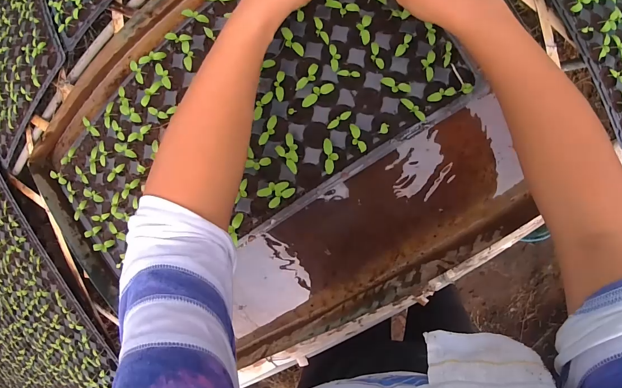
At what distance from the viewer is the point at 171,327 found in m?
0.196

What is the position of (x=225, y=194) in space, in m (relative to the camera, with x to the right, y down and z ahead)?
(-0.074, 0.000, 0.293)

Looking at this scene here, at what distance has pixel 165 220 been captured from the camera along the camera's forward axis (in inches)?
9.80

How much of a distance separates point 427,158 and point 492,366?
0.919 feet

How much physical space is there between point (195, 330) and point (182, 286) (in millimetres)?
34

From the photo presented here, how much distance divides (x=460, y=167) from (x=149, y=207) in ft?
1.184

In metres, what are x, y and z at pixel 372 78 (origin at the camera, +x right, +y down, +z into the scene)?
(0.067, -0.133, 0.376)

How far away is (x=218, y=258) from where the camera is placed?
10.69 inches

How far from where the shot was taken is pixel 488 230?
0.388m

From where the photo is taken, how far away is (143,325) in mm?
196

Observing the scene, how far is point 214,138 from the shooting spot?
0.265 metres

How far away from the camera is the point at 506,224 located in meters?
0.371

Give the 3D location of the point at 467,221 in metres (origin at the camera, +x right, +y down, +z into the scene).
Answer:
(0.205, 0.034, 0.422)

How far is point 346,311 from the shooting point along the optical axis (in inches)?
17.07

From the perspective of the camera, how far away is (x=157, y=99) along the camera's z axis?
1.384 ft

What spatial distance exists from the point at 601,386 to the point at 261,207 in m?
0.397
